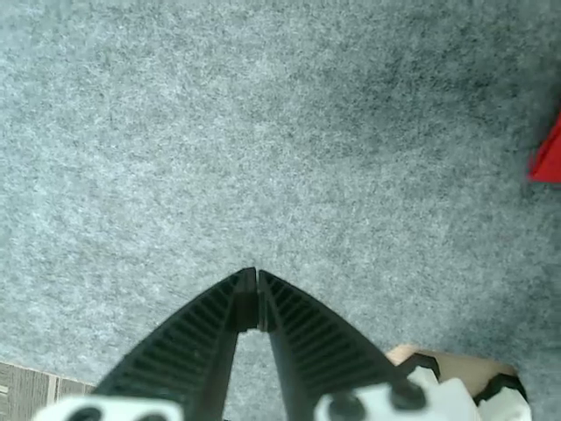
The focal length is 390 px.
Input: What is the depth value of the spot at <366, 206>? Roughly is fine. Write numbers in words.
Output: Two hundred nineteen millimetres
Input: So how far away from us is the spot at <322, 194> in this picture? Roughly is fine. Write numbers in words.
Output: Two hundred eighteen millimetres
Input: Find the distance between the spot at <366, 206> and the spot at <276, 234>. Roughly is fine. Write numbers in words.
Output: Fifty-three millimetres
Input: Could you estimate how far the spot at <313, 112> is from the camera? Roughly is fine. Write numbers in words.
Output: Two hundred six millimetres
